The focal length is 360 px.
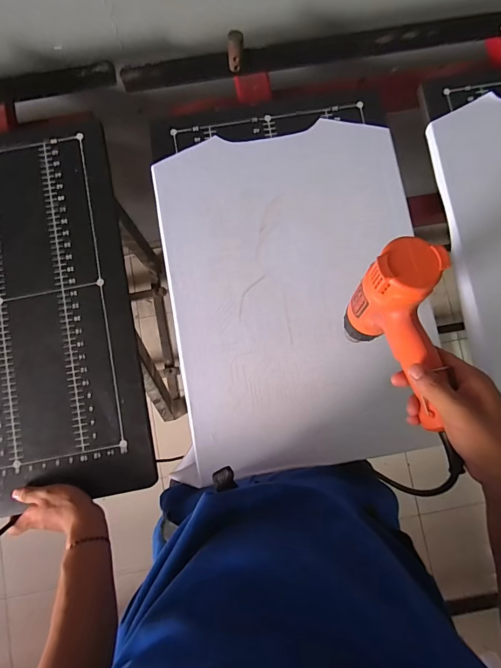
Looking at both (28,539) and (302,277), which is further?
(28,539)

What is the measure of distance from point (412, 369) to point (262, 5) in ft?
2.25

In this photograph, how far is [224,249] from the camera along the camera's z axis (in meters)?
0.57

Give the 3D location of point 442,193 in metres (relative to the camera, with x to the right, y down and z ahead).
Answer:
(0.322, -0.236, 0.605)

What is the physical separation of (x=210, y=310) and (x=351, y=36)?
1.801 ft

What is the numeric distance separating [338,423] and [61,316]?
18.10 inches

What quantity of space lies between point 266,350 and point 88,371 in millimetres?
276

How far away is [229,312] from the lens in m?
0.56

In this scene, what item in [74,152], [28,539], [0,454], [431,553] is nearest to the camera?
[0,454]

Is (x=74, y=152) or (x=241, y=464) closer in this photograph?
(x=241, y=464)

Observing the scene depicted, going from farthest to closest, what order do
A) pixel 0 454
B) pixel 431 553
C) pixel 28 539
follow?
pixel 28 539 → pixel 431 553 → pixel 0 454

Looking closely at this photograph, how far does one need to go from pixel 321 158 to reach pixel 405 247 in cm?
32.5

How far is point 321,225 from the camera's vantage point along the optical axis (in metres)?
0.58

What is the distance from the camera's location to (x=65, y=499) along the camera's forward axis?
19.53 inches

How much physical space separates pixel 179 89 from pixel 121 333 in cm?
50.1

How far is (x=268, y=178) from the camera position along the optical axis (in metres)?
0.59

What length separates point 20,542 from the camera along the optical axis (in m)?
1.74

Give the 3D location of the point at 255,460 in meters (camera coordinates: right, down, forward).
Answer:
(0.007, 0.190, 0.544)

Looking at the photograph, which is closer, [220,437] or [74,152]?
[220,437]

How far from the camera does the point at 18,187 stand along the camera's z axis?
0.59 meters

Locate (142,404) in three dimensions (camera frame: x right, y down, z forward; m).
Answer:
(-0.164, 0.107, 0.545)

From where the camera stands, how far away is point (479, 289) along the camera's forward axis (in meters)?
0.63

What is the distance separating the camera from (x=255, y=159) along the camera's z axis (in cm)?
59.7
